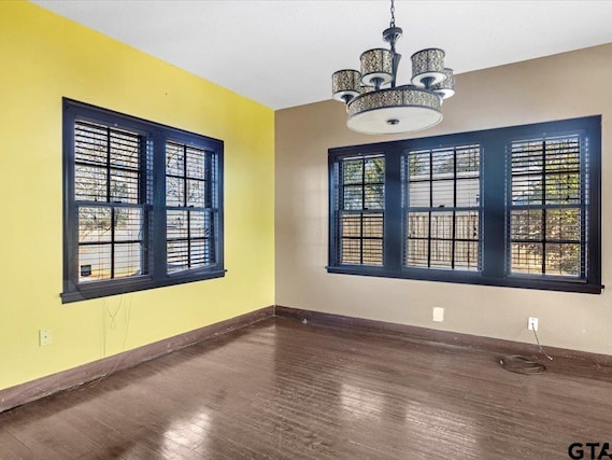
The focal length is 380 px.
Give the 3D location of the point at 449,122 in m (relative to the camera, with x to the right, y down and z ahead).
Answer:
(1.55, -1.16, 4.06)

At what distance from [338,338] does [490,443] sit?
2.20 metres

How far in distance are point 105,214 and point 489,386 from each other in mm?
3500

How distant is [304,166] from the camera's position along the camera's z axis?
5.10 m

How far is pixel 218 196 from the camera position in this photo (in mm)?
4464

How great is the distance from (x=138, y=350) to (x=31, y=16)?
2819mm

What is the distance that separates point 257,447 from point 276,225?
3.43m

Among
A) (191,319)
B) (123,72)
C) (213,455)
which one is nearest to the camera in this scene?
(213,455)

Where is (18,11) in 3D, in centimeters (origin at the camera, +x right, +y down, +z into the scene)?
(-206, -156, 277)

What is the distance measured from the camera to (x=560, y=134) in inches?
139

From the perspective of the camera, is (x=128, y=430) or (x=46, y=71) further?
(x=46, y=71)

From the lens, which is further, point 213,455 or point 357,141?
point 357,141

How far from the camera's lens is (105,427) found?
2428 mm

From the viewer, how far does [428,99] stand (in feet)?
6.68

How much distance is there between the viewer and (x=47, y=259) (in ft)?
9.61

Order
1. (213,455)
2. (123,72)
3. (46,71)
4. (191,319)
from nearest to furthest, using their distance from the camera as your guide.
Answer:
1. (213,455)
2. (46,71)
3. (123,72)
4. (191,319)

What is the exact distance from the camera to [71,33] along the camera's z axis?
3074 mm

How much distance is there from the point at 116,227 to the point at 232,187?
1555 mm

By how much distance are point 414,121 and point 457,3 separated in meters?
1.24

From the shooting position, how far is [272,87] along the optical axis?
4488 millimetres

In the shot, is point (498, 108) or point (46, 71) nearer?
point (46, 71)

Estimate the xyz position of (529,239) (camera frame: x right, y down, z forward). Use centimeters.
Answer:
(223, 10, 373)

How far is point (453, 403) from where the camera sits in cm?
269
